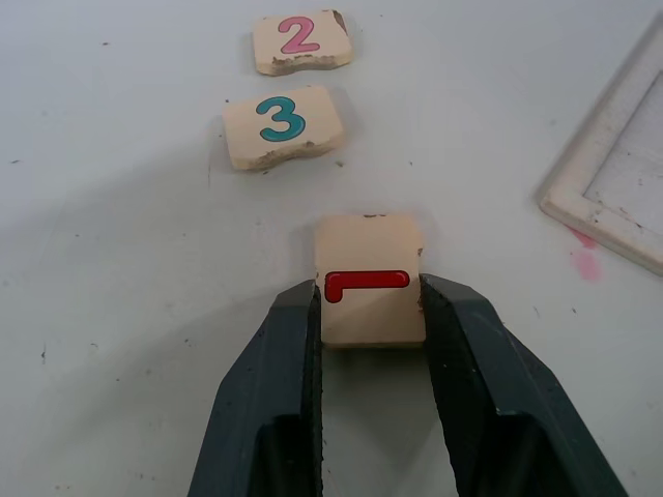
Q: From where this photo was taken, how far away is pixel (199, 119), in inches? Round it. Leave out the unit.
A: 5
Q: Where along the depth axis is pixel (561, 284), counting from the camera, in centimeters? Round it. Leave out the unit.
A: 11
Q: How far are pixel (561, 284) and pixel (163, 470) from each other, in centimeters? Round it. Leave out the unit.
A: 11
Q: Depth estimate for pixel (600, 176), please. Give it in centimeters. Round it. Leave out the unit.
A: 12
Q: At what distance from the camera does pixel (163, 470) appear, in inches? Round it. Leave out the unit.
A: 3
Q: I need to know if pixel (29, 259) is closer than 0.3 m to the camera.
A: yes
